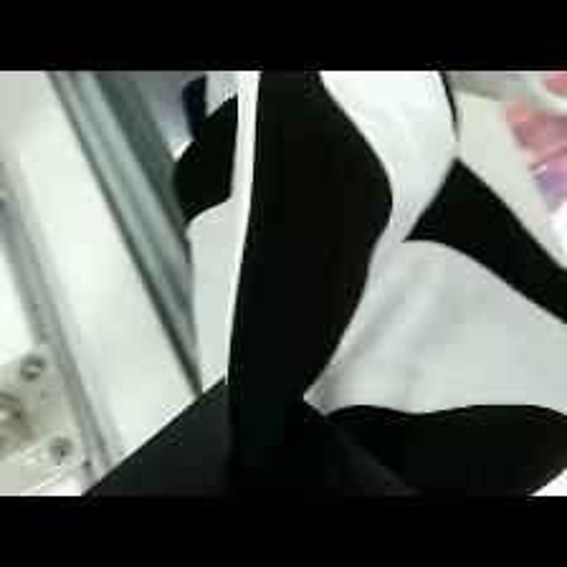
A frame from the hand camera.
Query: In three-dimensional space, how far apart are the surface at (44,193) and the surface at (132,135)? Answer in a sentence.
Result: They're about 9.8 cm apart.
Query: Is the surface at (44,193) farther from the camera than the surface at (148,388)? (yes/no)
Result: Yes
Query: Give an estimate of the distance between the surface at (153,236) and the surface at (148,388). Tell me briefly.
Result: 13.4 cm
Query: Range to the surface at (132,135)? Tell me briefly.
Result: Depth: 54.4 cm.
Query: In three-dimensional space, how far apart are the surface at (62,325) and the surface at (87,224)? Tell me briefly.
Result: Somewhere around 9.7 cm.
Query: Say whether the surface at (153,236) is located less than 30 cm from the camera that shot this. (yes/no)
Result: No
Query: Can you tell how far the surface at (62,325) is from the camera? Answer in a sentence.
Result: The camera is 47.4 cm from the surface at (62,325).
